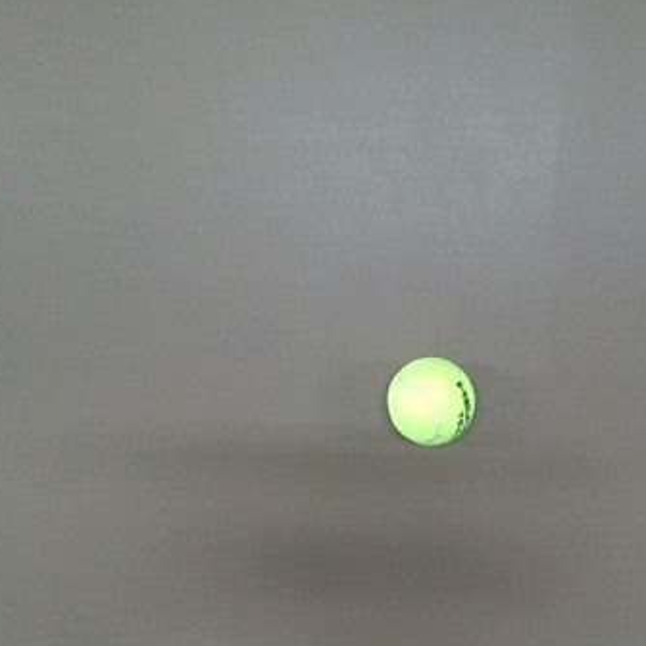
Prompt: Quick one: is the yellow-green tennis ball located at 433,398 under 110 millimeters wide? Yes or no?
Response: yes

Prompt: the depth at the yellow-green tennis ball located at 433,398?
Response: Maybe 0.545 meters.

